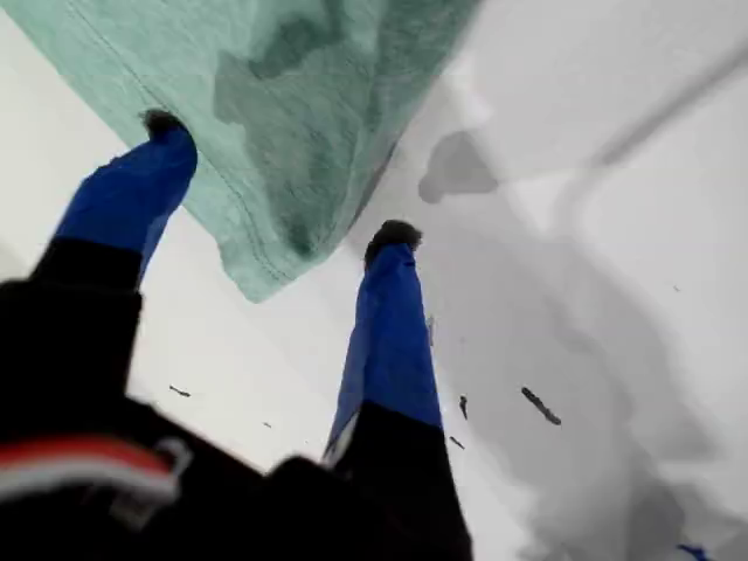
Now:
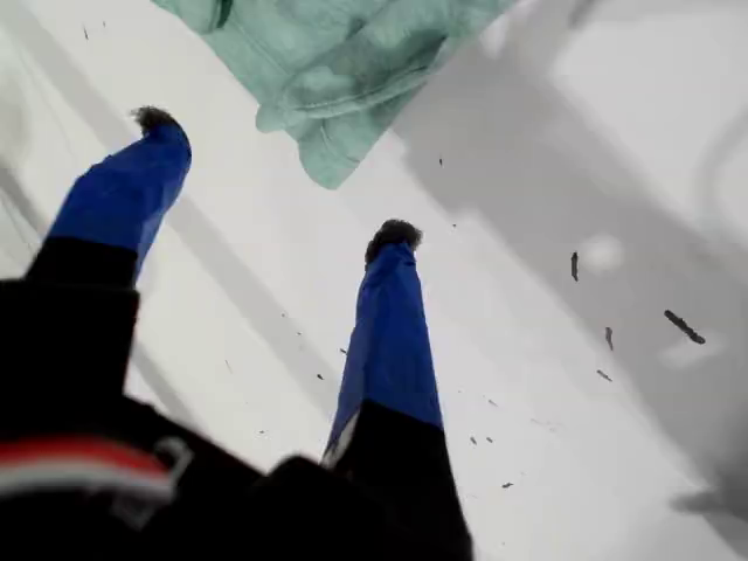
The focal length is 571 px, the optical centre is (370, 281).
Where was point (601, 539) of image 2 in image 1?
out of view
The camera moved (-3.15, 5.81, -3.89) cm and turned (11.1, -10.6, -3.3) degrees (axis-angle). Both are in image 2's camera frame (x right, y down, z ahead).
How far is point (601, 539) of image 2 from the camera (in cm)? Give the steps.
In image 1: out of view, so can't triangulate
Depth ≈ 24.2 cm
